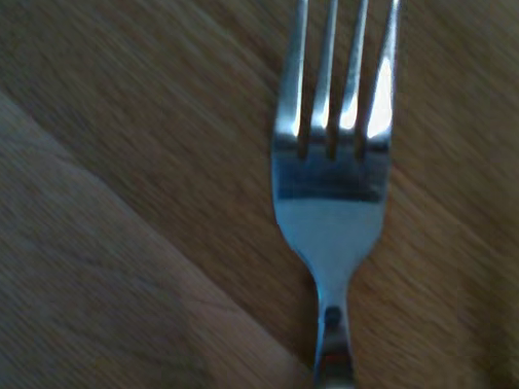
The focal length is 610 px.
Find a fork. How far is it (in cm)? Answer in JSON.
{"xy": [328, 188], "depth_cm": 15.0}
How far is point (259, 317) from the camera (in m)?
0.150
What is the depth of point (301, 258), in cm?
15.1
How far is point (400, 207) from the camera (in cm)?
15.2
